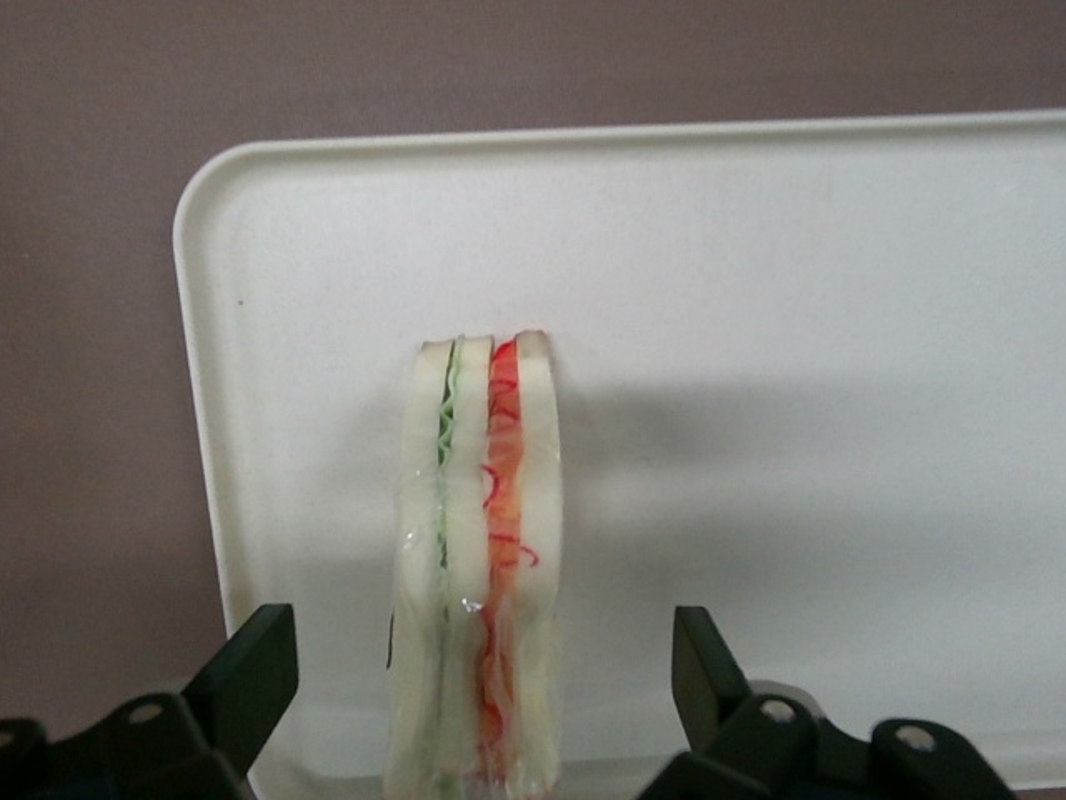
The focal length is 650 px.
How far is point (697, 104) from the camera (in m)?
0.228
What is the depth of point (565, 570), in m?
0.254
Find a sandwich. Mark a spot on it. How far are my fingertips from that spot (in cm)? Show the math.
Where the fingertips would meet: at (489, 615), depth ≈ 16.3 cm
Sandwich: at (482, 565), depth ≈ 17.0 cm
Forward = object depth - fingertip depth = 17.0 - 16.3 = 0.7 cm
Right of the fingertips ≈ -0.2 cm
Down from the fingertips ≈ -1.1 cm
Straight-line distance = sqrt(forward^2 + right^2 + down^2) = sqrt(0.7^2 + (-0.2)^2 + (-1.1)^2) = 1.3 cm
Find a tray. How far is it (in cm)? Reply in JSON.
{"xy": [801, 335], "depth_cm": 24.2}
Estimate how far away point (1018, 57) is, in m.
0.229
